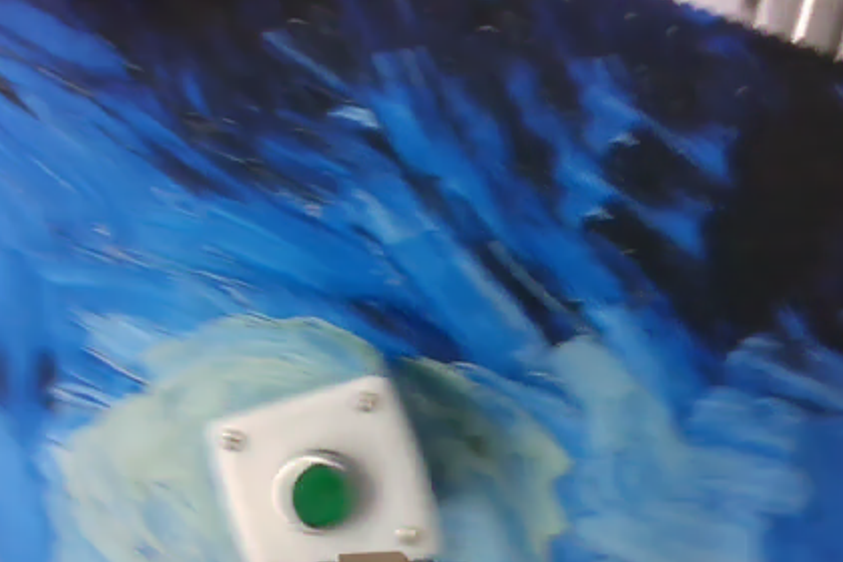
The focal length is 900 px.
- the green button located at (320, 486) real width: 2.1 centimetres
